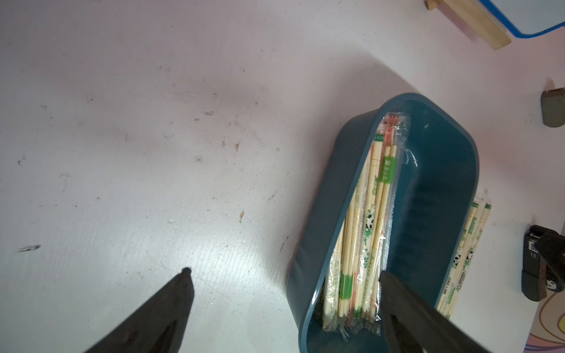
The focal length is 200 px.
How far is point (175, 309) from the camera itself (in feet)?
0.270

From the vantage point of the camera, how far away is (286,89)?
19.0 centimetres

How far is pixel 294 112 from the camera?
0.642 ft

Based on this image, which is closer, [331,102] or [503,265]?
[331,102]

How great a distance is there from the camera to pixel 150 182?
0.160 m

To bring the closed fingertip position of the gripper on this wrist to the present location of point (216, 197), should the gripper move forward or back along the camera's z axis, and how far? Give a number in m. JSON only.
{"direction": "forward", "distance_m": 0.085}

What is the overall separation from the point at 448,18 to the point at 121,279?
0.450m

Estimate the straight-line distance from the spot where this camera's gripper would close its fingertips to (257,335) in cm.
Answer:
16.6

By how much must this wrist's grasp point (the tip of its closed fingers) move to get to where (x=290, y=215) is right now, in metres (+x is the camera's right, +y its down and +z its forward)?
(0.008, -0.010, 0.114)

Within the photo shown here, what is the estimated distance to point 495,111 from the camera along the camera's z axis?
0.319 m

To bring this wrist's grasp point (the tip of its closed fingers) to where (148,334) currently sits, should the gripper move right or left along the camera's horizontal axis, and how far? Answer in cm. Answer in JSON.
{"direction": "left", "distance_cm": 4.6}

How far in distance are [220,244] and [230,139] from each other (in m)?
0.092

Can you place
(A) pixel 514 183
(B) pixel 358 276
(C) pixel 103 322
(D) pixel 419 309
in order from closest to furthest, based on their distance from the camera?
(D) pixel 419 309, (C) pixel 103 322, (B) pixel 358 276, (A) pixel 514 183

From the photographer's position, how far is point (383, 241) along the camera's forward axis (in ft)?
0.766

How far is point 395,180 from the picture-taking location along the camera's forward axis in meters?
0.224

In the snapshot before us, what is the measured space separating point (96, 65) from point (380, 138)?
249mm

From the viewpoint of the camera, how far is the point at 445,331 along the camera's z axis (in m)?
0.060

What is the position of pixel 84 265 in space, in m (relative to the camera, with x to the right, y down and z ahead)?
(-0.153, 0.066, 0.152)

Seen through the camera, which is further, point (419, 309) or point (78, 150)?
point (78, 150)

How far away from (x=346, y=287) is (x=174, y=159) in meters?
0.216

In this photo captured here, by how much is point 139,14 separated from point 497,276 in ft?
2.148

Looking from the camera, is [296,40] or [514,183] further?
[514,183]

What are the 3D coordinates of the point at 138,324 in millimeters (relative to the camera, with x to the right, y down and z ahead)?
(-47, 46, 64)

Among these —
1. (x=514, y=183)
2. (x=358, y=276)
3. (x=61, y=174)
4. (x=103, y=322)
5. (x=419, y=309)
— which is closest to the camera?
(x=419, y=309)

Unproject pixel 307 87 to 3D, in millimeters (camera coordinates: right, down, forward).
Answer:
(24, -81, 197)

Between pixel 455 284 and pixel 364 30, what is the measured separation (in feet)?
1.305

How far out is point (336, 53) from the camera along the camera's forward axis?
20.4cm
